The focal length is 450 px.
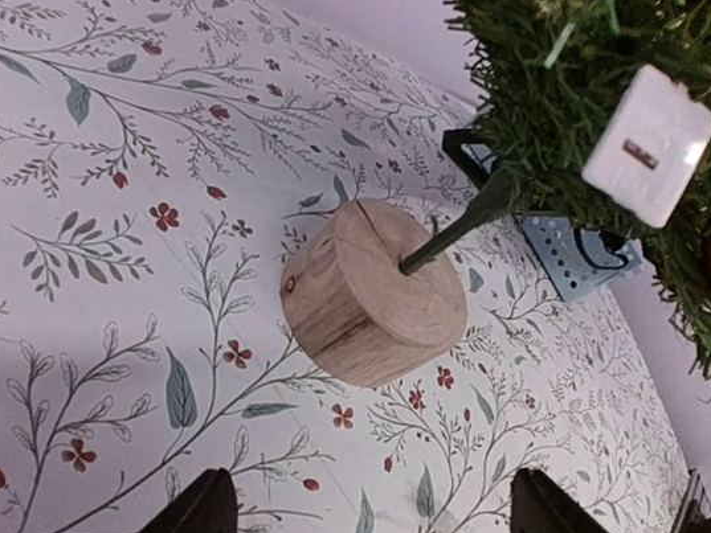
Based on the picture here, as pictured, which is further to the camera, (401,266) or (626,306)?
(626,306)

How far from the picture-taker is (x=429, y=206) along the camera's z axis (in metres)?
0.401

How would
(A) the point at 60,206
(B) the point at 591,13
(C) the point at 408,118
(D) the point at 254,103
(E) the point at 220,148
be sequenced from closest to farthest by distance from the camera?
1. (B) the point at 591,13
2. (A) the point at 60,206
3. (E) the point at 220,148
4. (D) the point at 254,103
5. (C) the point at 408,118

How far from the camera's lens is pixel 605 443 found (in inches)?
15.44

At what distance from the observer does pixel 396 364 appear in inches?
8.59

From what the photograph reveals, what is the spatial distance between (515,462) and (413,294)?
0.531 feet

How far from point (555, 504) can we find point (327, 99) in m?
0.379

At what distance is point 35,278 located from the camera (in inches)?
6.11

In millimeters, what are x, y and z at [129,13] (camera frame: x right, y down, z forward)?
(-173, -191, 277)

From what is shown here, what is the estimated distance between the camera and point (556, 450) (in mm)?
328

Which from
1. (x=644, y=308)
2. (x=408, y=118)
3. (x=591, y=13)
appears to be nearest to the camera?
(x=591, y=13)

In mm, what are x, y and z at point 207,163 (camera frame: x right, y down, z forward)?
(-88, -61, 254)

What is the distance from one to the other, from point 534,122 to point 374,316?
111 millimetres

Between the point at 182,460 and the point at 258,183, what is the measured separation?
17.3 cm

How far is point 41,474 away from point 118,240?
11.0 cm

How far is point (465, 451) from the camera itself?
26.2 cm

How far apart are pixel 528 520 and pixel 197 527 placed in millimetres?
67

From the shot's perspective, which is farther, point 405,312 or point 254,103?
point 254,103

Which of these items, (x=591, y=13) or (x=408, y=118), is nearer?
(x=591, y=13)

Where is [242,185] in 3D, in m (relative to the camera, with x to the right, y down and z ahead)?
(-0.068, -0.048, 0.264)

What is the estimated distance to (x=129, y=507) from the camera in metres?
0.135

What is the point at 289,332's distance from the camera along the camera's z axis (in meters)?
0.229

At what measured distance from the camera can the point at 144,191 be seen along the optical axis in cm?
21.5
